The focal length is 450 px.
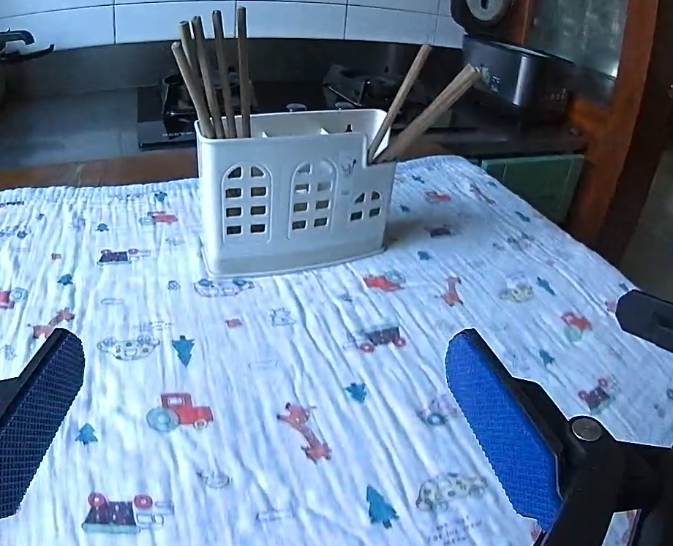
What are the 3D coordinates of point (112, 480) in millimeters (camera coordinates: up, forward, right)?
(-139, 242, -135)

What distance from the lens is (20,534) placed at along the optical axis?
0.19m

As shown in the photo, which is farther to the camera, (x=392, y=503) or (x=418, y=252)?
(x=418, y=252)

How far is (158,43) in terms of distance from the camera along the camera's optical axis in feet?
3.23

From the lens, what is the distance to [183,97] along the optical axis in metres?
0.85

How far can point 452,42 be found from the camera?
4.392ft

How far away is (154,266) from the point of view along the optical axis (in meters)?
0.43

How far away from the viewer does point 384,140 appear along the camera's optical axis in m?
0.44

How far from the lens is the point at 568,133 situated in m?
1.09

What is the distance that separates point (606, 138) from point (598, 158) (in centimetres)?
6.3

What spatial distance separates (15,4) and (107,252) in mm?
913

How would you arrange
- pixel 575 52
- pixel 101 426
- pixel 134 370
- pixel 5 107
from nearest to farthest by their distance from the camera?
pixel 101 426
pixel 134 370
pixel 5 107
pixel 575 52

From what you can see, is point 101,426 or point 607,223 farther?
point 607,223

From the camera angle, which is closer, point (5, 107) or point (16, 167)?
point (16, 167)

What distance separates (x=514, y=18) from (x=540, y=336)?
4.034ft

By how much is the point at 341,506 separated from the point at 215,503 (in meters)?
0.08

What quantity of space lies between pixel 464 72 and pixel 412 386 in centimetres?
28.0

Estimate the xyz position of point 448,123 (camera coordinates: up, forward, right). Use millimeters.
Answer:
(338, 996, 269)

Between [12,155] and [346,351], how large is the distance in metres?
0.69

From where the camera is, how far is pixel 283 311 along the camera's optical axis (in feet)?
1.31

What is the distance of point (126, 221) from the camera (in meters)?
0.49

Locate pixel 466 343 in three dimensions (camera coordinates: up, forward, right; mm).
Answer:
(-19, 113, 34)

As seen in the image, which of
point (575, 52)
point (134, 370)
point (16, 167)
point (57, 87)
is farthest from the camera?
point (575, 52)
